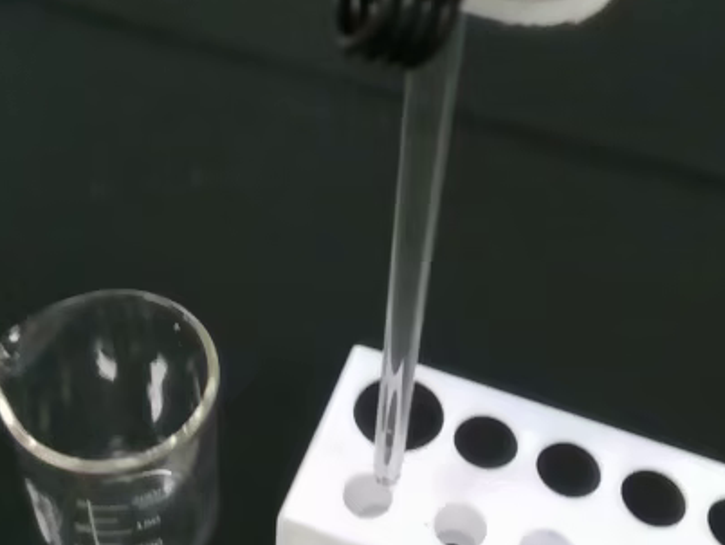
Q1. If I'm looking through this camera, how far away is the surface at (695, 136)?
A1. Around 23.7 in

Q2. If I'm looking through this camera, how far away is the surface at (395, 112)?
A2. Around 23.5 in

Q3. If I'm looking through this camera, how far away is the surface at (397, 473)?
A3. Around 13.9 in

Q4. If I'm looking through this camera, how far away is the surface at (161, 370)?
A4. Around 15.8 in

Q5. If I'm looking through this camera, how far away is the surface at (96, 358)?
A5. Around 15.7 in

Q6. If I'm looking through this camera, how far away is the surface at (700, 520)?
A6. Around 13.8 in

